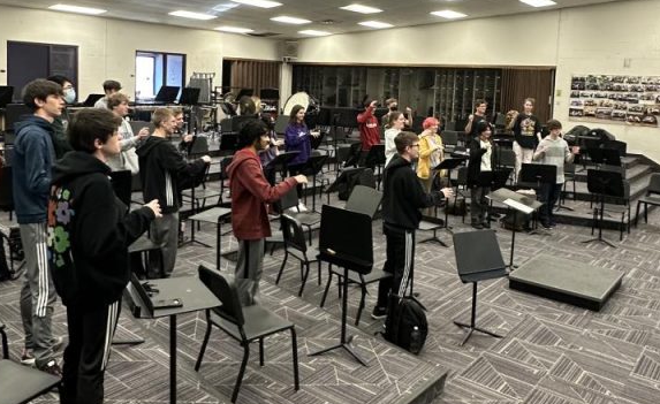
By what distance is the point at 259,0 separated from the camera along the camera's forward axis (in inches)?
504

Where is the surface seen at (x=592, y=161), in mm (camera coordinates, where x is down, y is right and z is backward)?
(-628, 4127, -9470)

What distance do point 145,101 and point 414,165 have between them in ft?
39.9

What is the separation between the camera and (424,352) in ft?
15.0

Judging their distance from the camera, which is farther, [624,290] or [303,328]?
[624,290]

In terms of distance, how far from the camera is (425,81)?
16.8m

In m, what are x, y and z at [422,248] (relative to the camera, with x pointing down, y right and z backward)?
(0.58, 1.15, -7.47)

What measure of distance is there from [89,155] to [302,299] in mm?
3250

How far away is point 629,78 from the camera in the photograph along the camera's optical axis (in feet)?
41.8

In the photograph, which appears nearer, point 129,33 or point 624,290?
point 624,290

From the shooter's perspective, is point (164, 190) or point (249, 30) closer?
point (164, 190)

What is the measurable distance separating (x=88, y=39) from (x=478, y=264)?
45.6 feet

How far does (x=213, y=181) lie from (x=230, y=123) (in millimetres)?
1396

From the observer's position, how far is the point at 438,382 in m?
3.93

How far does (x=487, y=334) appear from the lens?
4922mm

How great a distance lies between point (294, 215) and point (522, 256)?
9.95 feet

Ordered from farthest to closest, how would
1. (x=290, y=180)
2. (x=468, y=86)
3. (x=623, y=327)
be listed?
(x=468, y=86) → (x=623, y=327) → (x=290, y=180)

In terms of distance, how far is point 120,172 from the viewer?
4894 mm

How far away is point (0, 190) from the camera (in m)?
5.95

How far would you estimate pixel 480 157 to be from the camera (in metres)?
8.30

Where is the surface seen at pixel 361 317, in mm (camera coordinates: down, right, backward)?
(988, 267, -5140)

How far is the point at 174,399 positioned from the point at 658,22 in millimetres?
12647

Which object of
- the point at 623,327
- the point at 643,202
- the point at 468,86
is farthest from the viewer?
the point at 468,86
